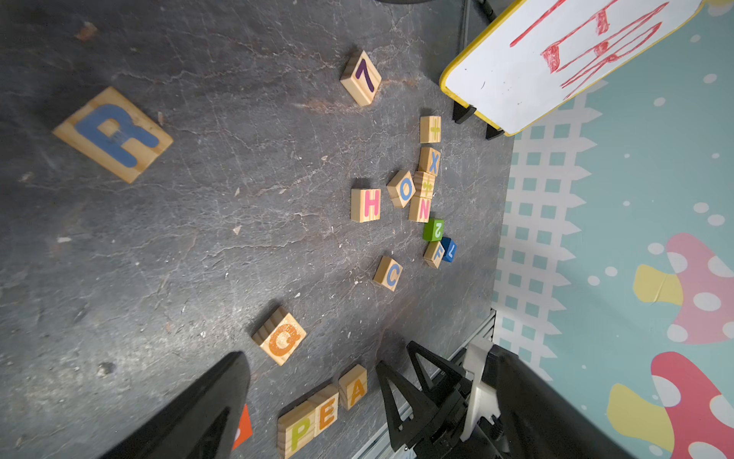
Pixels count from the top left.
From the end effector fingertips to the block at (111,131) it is 0.150 metres.
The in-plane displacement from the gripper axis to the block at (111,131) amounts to 0.118 metres left and 0.070 metres up.
